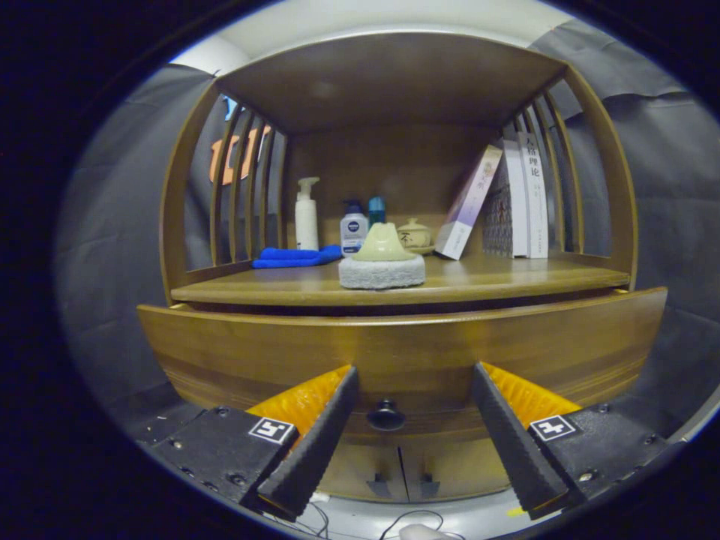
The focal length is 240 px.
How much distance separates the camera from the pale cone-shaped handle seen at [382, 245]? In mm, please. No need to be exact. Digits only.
191
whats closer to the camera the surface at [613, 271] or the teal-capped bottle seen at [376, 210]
surface at [613, 271]
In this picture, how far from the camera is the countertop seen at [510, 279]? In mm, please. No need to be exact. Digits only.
184
